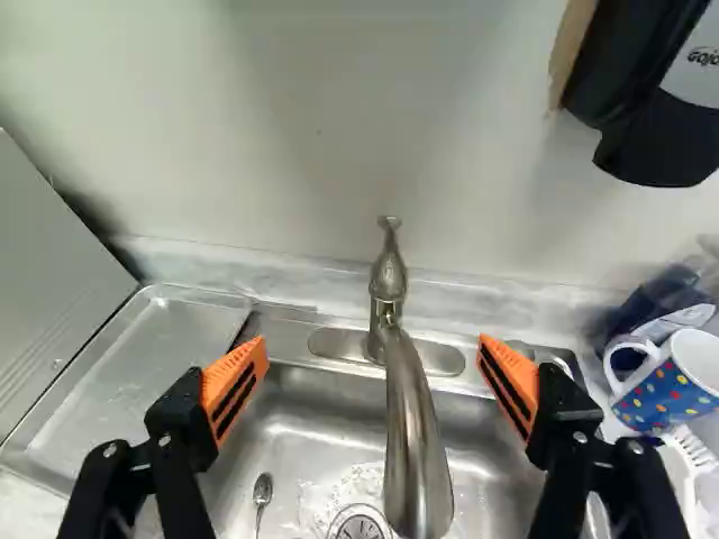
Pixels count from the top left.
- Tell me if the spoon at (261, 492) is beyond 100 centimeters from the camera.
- Nope
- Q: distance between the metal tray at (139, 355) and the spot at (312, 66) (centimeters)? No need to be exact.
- It's about 51 centimeters.
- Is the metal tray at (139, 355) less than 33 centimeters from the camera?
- Nope
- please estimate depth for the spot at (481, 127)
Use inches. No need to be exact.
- I'd estimate 11 inches.
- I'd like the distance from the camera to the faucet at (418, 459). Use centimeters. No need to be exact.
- The faucet at (418, 459) sits about 18 centimeters away.
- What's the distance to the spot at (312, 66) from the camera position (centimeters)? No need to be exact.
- Roughly 26 centimeters.
